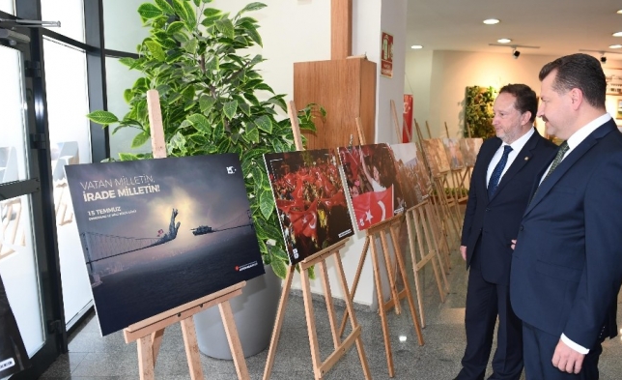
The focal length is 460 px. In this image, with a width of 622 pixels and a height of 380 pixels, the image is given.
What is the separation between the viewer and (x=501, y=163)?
93.1 inches

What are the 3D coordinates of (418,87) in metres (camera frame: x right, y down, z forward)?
(2.28, -2.17, 9.67)

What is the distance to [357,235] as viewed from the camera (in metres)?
3.70

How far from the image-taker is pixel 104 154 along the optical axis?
3.82 m

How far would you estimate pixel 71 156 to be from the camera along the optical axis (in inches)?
138

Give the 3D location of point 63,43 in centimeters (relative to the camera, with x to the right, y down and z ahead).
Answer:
(-174, -103, 326)

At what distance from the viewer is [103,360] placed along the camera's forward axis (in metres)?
2.96

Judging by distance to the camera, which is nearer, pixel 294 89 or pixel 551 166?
pixel 551 166

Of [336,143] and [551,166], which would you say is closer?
[551,166]

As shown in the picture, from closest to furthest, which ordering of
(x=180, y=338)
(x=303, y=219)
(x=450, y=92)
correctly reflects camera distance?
(x=303, y=219), (x=180, y=338), (x=450, y=92)

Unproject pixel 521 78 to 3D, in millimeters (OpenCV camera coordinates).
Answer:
(4497, -2378, 9726)

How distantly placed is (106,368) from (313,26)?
2.87m

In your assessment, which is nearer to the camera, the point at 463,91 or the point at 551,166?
the point at 551,166

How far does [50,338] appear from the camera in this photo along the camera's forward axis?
2.95 metres

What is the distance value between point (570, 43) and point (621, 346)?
6560 mm

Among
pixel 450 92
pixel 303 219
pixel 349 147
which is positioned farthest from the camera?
pixel 450 92

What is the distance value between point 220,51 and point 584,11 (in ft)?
17.2

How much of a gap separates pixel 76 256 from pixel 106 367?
1.13 metres

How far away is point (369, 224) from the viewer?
265 cm

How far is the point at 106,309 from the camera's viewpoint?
1.45 metres

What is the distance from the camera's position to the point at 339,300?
12.6ft

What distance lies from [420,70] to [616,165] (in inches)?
343

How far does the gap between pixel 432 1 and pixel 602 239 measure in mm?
4794
